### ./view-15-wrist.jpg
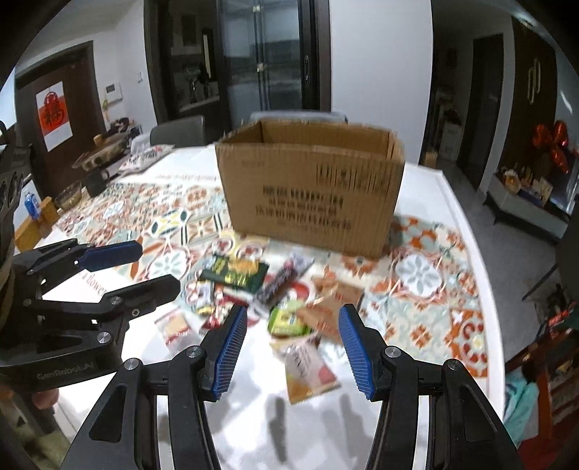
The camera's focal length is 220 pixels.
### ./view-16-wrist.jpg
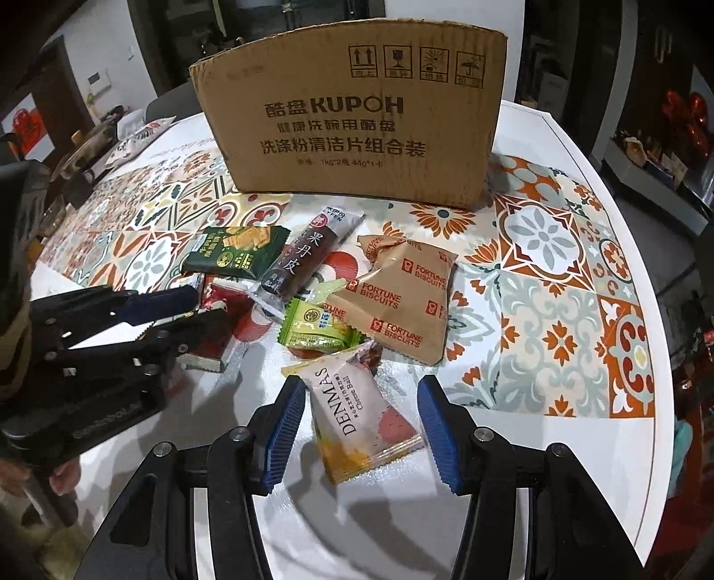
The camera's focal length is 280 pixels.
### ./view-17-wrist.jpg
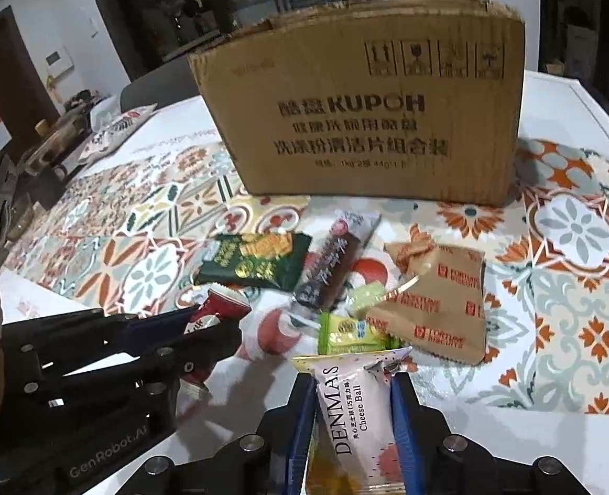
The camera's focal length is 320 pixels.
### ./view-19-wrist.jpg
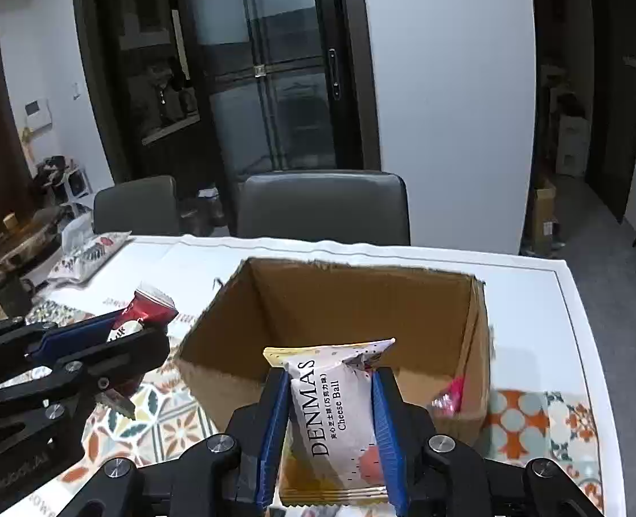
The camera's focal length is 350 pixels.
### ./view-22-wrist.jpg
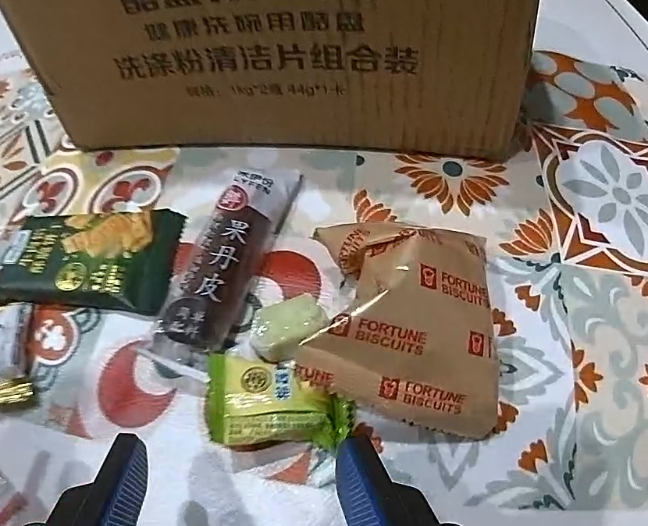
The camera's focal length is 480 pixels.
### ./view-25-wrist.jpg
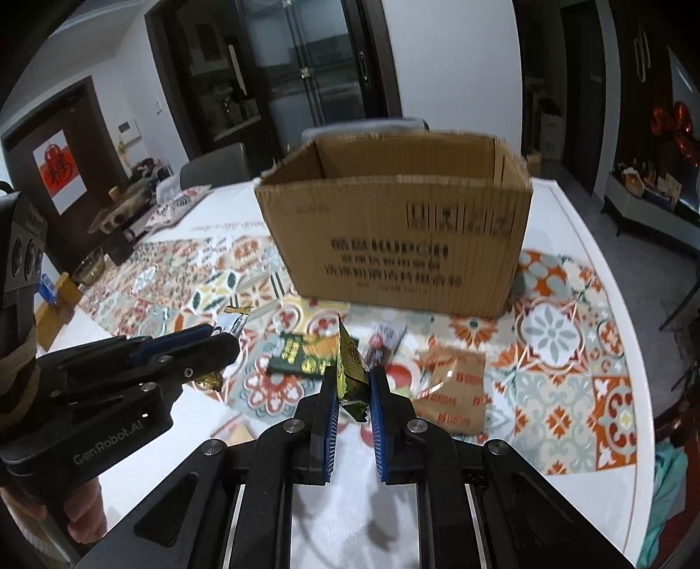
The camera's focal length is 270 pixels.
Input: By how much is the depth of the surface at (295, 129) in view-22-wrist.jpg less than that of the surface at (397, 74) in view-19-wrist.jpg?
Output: 89.3 cm
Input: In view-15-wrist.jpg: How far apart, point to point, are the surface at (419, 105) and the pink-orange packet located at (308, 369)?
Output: Around 141.7 cm
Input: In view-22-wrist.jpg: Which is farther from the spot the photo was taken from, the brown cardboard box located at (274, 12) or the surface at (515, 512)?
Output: The brown cardboard box located at (274, 12)
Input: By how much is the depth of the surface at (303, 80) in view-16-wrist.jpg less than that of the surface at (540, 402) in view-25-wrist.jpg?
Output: 5.2 cm
